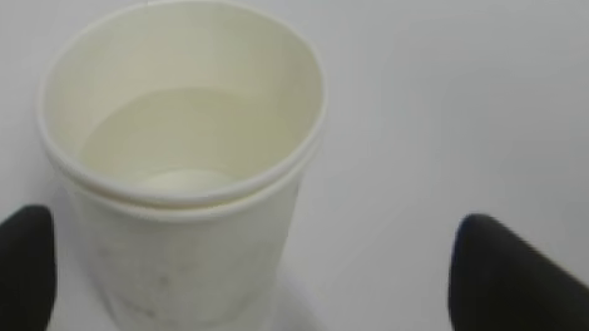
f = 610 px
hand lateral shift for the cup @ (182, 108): left by 1 in
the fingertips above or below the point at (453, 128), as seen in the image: below
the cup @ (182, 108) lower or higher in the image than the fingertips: higher
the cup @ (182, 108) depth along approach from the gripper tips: 3 in
